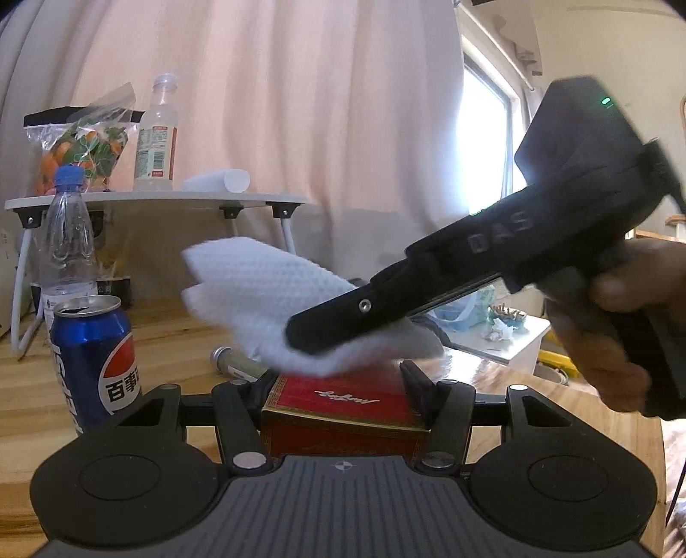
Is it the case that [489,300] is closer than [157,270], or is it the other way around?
[157,270]

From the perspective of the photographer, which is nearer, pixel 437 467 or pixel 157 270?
pixel 437 467

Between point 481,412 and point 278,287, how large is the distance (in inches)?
3.38

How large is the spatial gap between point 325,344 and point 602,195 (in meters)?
0.104

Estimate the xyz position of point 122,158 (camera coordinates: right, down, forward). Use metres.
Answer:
(-0.354, -0.212, 0.393)

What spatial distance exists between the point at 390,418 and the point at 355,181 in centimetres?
84.7

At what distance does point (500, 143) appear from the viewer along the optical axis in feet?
6.465

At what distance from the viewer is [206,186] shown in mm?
406

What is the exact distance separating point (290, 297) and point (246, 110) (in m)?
0.689

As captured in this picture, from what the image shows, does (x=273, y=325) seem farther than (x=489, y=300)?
No

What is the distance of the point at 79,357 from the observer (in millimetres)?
143

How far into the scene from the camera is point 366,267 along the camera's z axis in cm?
90.2

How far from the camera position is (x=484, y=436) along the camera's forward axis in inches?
9.43

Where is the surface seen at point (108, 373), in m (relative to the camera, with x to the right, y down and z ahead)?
(-0.147, 0.052, 0.157)

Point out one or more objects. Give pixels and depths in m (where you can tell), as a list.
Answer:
- white-labelled bottle (157,137): 0.354 m
- clear blue-capped bottle (67,241)
- small white table (163,200): 0.357 m

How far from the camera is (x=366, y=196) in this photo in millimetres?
895

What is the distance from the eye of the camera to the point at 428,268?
0.089 m

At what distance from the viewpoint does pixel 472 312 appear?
2.778 feet
